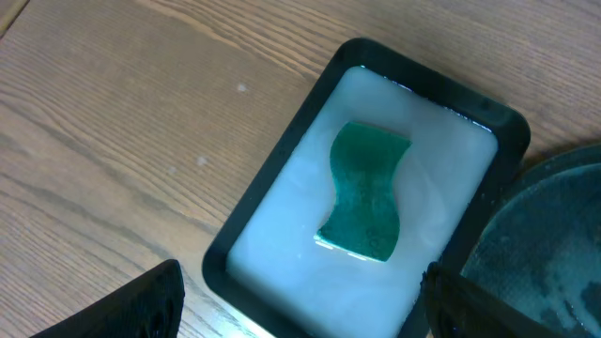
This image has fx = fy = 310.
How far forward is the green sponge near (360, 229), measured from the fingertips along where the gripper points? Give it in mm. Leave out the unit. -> 142
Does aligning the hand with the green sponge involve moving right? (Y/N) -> Y
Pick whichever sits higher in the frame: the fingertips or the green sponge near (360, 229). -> the green sponge near (360, 229)
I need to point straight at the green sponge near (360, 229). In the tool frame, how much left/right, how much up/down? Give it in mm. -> 49 to the right, 90 down
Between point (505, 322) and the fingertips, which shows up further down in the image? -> point (505, 322)
